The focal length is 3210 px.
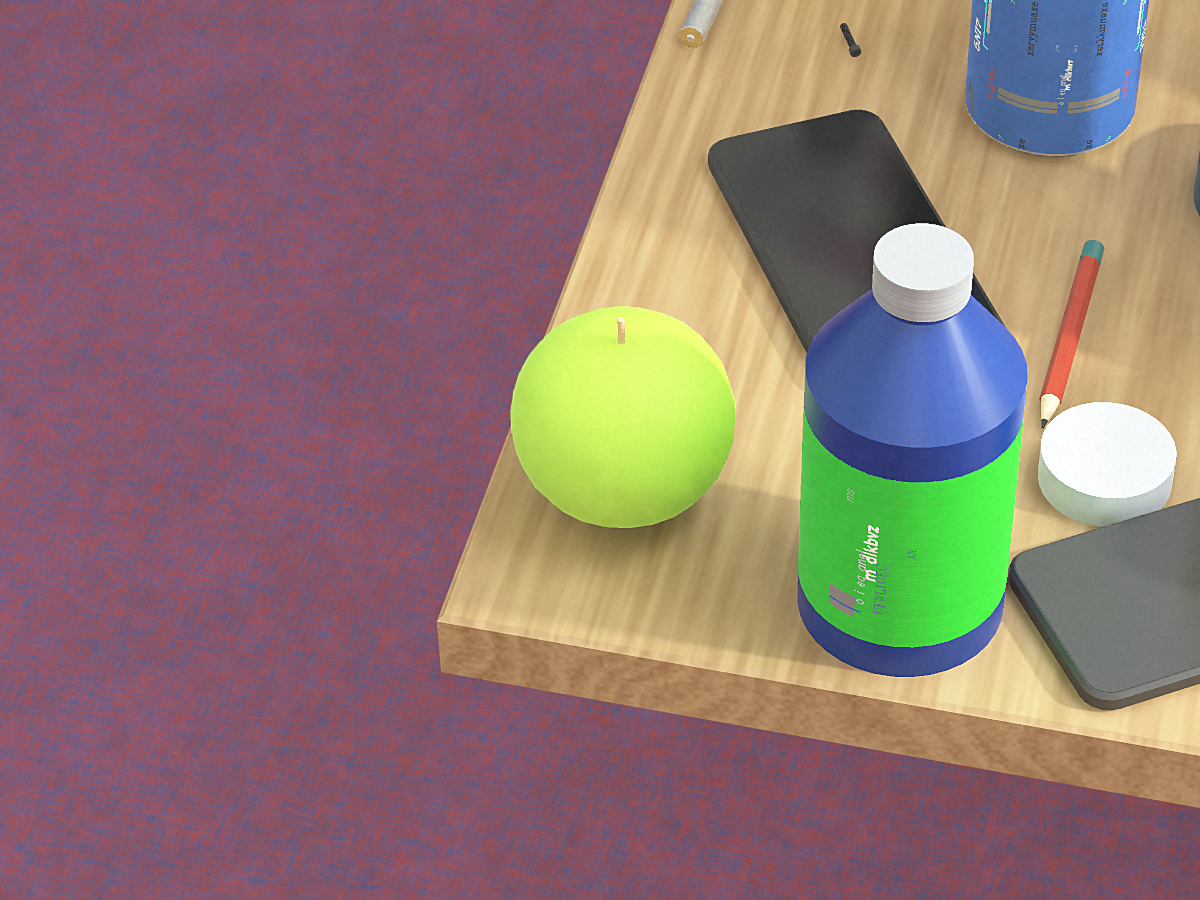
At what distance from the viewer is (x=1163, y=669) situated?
3.416 ft

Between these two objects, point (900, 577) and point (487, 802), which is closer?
point (900, 577)

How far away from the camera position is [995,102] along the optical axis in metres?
1.223

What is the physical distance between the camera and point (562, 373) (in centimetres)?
106.2

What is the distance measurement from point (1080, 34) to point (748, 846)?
77.1cm

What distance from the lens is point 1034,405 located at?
113.9 centimetres

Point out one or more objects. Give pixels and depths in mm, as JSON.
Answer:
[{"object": "bolt", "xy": [850, 41], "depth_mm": 1280}, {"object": "bottle", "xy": [909, 464], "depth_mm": 981}]

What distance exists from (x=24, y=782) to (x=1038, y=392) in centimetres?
92.5

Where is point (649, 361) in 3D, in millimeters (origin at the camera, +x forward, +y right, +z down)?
(1060, 16, -29)

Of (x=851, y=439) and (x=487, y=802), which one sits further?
(x=487, y=802)

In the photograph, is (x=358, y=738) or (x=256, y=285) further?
(x=256, y=285)

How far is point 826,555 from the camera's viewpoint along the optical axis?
1029mm

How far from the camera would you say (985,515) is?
3.308ft

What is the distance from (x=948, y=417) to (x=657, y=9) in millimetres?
1460

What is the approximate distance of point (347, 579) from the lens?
200.2 centimetres

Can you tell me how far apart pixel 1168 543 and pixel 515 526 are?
0.727 feet

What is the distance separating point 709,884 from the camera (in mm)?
1831

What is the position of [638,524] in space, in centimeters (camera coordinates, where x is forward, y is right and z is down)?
(108.0, 1.3, 2.5)
